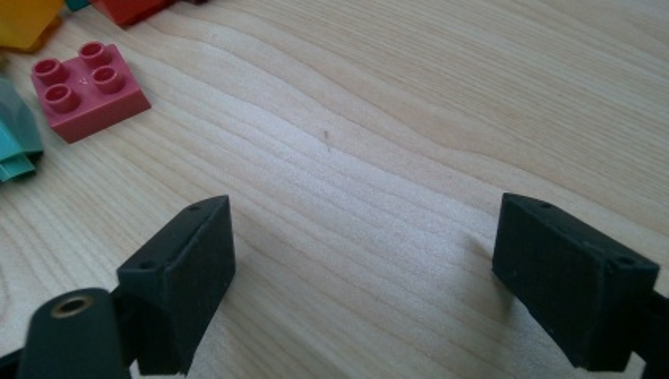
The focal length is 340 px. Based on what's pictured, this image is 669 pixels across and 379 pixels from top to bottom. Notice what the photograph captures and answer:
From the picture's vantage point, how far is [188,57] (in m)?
0.145

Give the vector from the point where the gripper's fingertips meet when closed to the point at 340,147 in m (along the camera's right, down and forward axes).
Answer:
(-0.007, -0.021, 0.010)

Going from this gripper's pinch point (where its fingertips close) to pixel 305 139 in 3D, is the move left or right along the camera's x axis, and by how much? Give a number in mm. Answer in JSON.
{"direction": "left", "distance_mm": 19}

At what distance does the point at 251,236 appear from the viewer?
0.106 meters

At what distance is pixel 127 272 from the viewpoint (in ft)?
0.182

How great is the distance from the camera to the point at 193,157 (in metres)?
0.120

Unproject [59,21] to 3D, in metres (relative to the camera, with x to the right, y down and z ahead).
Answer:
(-0.127, -0.078, 0.157)

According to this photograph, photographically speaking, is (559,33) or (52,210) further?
(559,33)

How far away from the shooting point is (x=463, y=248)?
0.104 m

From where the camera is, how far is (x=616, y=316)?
0.193 ft

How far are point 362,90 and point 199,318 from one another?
101mm

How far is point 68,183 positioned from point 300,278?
8.6 centimetres

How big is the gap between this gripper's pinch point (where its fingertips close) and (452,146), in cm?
4.1

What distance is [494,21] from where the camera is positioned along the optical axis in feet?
0.515

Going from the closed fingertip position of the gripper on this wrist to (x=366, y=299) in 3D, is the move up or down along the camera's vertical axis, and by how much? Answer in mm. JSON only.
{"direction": "down", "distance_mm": 24}

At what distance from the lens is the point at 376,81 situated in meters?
0.138

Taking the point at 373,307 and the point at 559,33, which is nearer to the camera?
the point at 373,307

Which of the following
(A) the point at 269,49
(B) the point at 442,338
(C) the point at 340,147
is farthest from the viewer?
(A) the point at 269,49

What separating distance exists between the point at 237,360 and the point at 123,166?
0.077 m

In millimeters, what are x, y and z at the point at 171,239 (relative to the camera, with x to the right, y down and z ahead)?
(-31, 9, 65)

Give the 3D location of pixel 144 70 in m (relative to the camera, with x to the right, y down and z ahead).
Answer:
(-0.079, -0.050, 0.142)

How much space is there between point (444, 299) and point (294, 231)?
0.158 feet

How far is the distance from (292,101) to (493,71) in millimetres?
83

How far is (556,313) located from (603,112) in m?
0.101

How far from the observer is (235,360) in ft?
0.292

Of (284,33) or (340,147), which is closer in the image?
(340,147)

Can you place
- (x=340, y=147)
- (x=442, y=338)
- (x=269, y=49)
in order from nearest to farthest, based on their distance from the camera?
(x=442, y=338) → (x=340, y=147) → (x=269, y=49)
